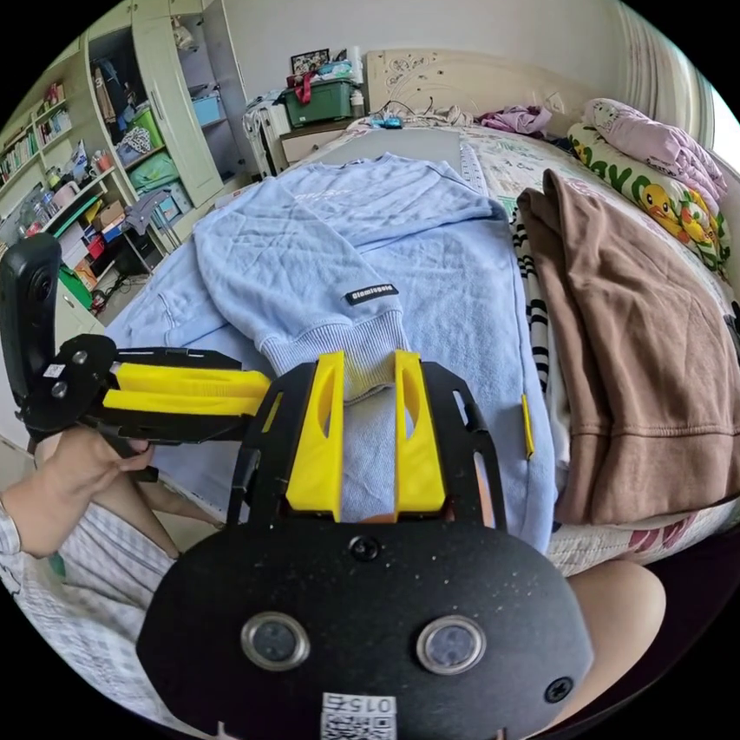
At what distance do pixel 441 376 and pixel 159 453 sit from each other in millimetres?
255

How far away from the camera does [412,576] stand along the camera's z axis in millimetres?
40

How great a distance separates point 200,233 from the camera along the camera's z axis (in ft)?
1.175

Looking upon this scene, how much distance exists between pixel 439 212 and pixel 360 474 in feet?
1.157

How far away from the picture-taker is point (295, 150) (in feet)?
4.183

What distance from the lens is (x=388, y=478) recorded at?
0.147 m

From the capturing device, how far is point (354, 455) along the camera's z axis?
0.158m

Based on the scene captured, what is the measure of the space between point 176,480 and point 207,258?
0.946 feet

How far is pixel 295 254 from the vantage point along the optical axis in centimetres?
26.4

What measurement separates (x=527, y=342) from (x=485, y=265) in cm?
10.4

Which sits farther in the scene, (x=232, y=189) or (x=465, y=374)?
(x=232, y=189)

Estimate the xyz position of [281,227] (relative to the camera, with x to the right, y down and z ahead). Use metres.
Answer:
(-0.134, -0.213, 0.315)

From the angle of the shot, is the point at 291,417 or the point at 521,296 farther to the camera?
the point at 521,296

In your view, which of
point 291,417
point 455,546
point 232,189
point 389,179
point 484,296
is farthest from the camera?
point 232,189

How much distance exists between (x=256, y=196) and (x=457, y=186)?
0.426 meters

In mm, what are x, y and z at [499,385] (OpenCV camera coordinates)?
(94, 12, 163)

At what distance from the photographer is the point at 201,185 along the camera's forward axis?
150.5 centimetres

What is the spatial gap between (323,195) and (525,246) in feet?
1.194

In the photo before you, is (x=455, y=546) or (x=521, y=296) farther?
(x=521, y=296)

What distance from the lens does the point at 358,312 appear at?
202 millimetres

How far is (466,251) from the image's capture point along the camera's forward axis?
0.814 ft

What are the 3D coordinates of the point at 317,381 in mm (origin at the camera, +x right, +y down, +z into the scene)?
(-22, 5, 99)

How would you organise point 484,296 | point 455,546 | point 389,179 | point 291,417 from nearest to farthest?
point 455,546, point 291,417, point 484,296, point 389,179
